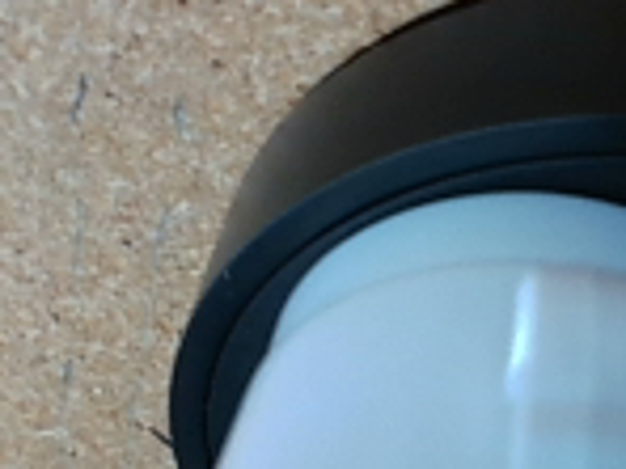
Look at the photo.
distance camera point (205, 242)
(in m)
0.192 m
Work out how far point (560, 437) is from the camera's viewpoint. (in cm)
10.6 cm
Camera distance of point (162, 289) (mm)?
200 mm
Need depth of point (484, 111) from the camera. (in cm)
13.5 cm
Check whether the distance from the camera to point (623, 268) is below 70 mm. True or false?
false
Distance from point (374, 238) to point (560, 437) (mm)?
40 mm
